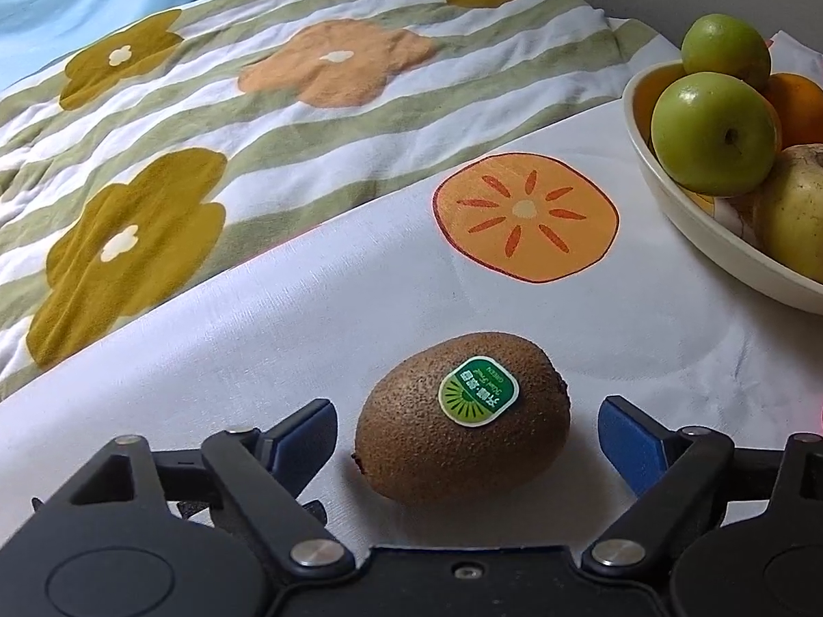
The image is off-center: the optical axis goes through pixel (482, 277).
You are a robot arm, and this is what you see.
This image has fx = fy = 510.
Relative to the camera, what is the 3D location of the green apple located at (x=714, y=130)? Give three values in millimeters along the axes x right, y down, z forward.
[93, -60, 169]
Can you work out the 3D position of the kiwi relative to the camera? Please use x right, y down, z forward and give the numbers in millimeters.
[-13, 43, 128]
